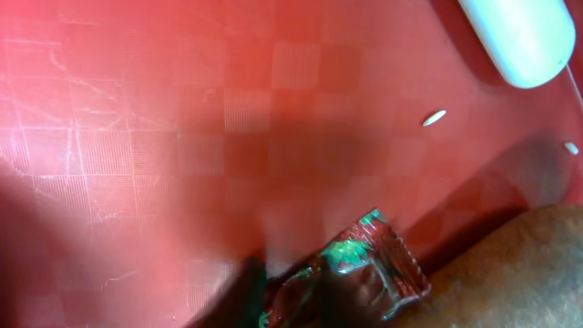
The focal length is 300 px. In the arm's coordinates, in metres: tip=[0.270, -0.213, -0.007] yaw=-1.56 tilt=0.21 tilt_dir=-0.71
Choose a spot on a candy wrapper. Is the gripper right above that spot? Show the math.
Candy wrapper: pixel (369, 267)
Going straight down, the gripper lands at: (287, 262)
Error right in the picture ≈ 0.024 m
Error up in the picture ≈ 0.004 m
Picture right, in the arm's axes = (cos(yaw), sin(yaw)) = (cos(-1.56), sin(-1.56)) = (0.011, -1.000)
Picture up, in the arm's axes = (-sin(yaw), cos(yaw)) = (1.000, 0.011)
Move = error right * picture right + error up * picture up = 0.024 * (0.011, -1.000) + 0.004 * (1.000, 0.011) = (0.004, -0.024) m
Target = tip + move = (0.270, -0.213) + (0.004, -0.024) = (0.274, -0.237) m
Distance to move = sqrt(0.004^2 + (-0.024)^2) = 0.024 m
Lined up (within 0.02 m)? 0.024 >= 0.02, so no
